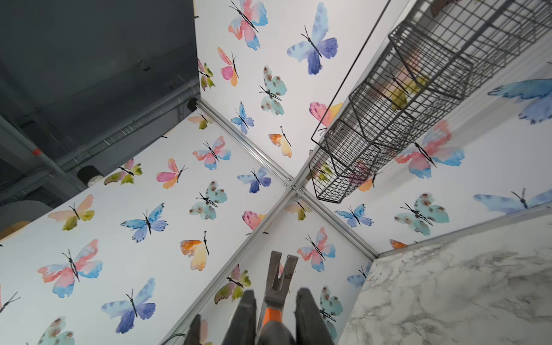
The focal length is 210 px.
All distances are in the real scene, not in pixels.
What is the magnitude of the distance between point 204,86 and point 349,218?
774 mm

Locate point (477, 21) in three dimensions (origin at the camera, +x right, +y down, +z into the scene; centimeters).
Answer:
(30.7, -21.4, 34.1)

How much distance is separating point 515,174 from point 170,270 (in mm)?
886

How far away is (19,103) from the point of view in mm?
1659

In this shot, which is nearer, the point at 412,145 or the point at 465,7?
the point at 465,7

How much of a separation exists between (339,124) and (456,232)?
1.260 ft

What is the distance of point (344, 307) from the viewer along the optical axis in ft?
2.429

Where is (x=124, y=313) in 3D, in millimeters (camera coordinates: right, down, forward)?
(-435, 375, 592)

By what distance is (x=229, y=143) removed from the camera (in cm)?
91.9

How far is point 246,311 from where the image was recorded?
78 millimetres

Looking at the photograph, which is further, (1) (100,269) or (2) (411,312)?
(1) (100,269)

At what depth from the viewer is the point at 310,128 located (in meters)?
0.671

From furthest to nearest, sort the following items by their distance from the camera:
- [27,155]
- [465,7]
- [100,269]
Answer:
[27,155]
[100,269]
[465,7]

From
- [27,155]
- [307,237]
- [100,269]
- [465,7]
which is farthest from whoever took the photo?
[27,155]

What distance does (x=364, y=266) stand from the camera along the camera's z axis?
81.3 cm

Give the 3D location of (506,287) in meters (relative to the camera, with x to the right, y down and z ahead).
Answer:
(0.382, 0.177, 0.361)

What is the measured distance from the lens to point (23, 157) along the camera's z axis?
1.595m

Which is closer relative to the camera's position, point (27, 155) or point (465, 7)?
point (465, 7)

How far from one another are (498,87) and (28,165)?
2.672 metres

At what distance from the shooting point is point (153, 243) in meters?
0.693

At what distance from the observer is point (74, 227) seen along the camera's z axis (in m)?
0.650

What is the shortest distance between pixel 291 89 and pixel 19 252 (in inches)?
35.12

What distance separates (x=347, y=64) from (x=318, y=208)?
51.2 cm
